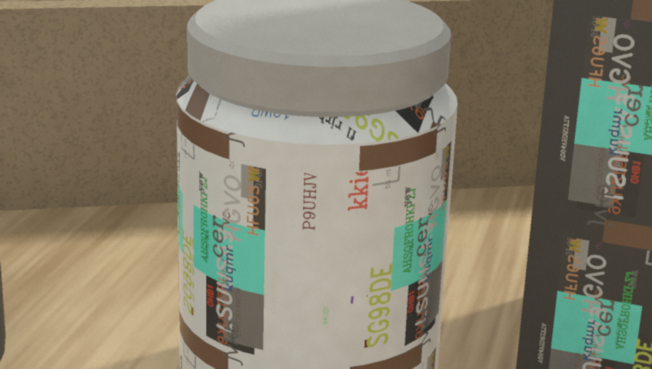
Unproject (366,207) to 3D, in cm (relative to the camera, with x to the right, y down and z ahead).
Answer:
(1.0, 0.5, 31.2)

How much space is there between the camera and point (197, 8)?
18.04 inches

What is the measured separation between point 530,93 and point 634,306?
0.16 meters

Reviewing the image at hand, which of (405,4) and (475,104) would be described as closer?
(405,4)

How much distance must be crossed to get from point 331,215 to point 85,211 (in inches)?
7.33

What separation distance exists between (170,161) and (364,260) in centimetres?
17.6

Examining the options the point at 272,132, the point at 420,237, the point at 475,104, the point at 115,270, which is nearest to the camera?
the point at 272,132

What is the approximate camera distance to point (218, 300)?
329 mm

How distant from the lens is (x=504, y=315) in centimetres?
41.2

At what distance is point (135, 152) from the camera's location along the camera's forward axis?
474 mm

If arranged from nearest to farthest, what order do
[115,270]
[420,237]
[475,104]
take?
[420,237]
[115,270]
[475,104]

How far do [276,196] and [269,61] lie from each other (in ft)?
0.11

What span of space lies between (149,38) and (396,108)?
0.561 feet

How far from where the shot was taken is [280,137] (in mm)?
305

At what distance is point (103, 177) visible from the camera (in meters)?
0.48

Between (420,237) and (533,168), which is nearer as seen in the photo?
(420,237)

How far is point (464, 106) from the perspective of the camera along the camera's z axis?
0.49 metres

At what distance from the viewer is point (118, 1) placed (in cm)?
45.9

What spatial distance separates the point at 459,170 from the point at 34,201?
160 mm

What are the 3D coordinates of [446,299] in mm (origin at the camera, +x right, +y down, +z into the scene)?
(39, 37, 421)

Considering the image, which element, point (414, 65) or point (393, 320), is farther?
point (393, 320)

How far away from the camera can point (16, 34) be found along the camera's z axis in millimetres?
449

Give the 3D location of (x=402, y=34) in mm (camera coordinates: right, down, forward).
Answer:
(19, -37, 319)
